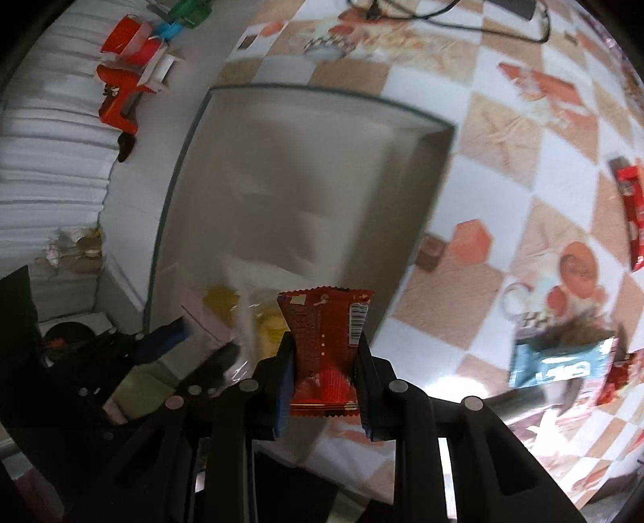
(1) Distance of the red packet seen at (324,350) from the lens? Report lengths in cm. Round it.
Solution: 10 centimeters.
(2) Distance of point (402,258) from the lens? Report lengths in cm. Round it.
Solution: 15 centimeters.
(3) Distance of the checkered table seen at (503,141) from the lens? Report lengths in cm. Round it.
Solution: 12 centimeters.
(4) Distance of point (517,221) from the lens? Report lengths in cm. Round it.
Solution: 12 centimeters.
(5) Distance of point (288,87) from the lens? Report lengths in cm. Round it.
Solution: 14 centimeters.
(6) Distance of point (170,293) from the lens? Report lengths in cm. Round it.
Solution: 23 centimeters.
